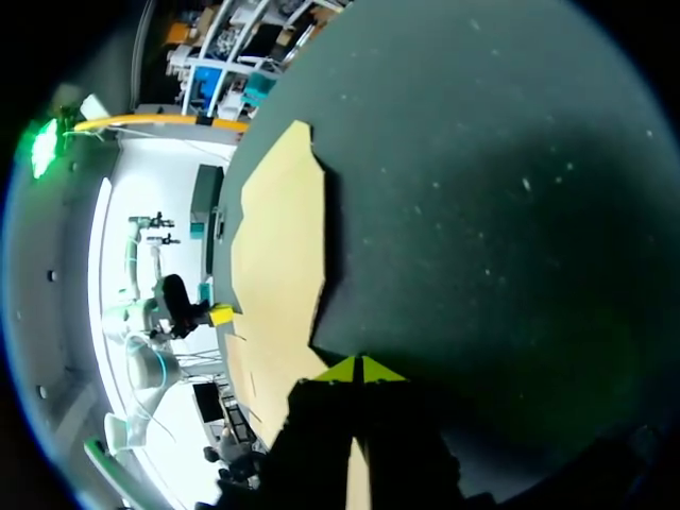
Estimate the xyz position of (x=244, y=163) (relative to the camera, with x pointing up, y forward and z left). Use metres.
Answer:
(0.206, 0.344, 0.208)

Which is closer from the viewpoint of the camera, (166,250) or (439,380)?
(439,380)

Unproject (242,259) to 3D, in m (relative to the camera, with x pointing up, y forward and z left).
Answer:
(0.018, 0.271, 0.151)

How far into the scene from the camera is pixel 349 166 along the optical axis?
11.2 centimetres

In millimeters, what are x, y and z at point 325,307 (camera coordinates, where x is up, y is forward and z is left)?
(-20, 126, 17)

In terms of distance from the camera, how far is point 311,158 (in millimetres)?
138

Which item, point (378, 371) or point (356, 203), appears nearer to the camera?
point (378, 371)

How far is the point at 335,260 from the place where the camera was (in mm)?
119

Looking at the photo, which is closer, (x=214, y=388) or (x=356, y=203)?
(x=356, y=203)

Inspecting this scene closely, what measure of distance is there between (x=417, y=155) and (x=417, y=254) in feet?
0.135

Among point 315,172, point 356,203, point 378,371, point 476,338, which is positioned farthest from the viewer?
point 315,172

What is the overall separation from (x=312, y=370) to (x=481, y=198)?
0.435ft

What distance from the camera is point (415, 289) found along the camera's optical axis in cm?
8.2

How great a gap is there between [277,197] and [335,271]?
0.356ft

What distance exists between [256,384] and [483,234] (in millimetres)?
307

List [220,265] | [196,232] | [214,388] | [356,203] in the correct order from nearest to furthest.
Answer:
[356,203], [220,265], [214,388], [196,232]

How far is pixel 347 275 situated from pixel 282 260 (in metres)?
0.078

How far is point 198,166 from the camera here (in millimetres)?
2411

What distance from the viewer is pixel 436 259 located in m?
0.075

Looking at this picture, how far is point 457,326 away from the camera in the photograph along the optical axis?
6.8 centimetres

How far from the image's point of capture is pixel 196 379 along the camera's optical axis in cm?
137.3

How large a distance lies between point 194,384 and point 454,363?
6.884 feet

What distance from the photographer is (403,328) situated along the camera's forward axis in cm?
8.6
